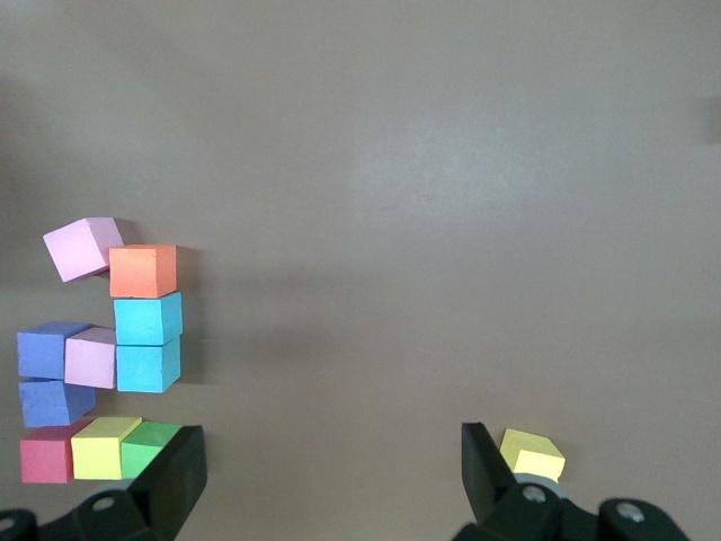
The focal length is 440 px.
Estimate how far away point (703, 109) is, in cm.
56.3
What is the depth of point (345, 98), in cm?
56.8
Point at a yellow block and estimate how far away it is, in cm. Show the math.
Pixel: (96, 444)
Edges: (106, 417), (106, 479)
Size in the image = 479 - 417 = 62 px
True size ≈ 8.3 cm
Distance = focal length * true size / size in the image = 440 * 8.3 / 62 = 58.9 cm
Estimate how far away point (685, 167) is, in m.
0.57
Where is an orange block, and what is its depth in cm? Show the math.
Pixel: (143, 269)
Edges: (143, 245), (143, 298)
Size in the image = 298 - 245 = 53 px
True size ≈ 6.6 cm
Distance = focal length * true size / size in the image = 440 * 6.6 / 53 = 54.8 cm
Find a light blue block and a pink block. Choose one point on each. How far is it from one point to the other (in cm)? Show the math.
Light blue block: pixel (147, 321), depth ≈ 55.1 cm
Pink block: pixel (79, 247), depth ≈ 53.0 cm
Offset in the image plane ≈ 11.9 cm
Depth offset = 55.1 - 53.0 = 2.1 cm
Total distance = sqrt(offset in the image plane^2 + depth offset^2) = sqrt(11.9^2 + 2.1^2) = 12.1 cm
